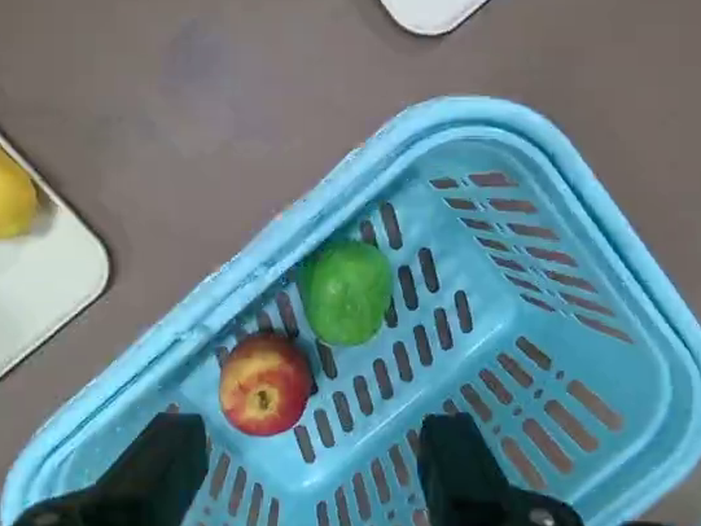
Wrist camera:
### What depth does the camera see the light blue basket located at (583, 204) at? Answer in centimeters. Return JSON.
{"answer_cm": 22.6}

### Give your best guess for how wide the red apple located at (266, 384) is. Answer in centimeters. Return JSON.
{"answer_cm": 6.5}

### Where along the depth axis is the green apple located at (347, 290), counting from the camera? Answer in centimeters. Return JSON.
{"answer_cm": 33.2}

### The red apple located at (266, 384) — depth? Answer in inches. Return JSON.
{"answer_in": 13.8}

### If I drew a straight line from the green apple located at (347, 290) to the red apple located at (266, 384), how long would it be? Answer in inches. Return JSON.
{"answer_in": 3.5}

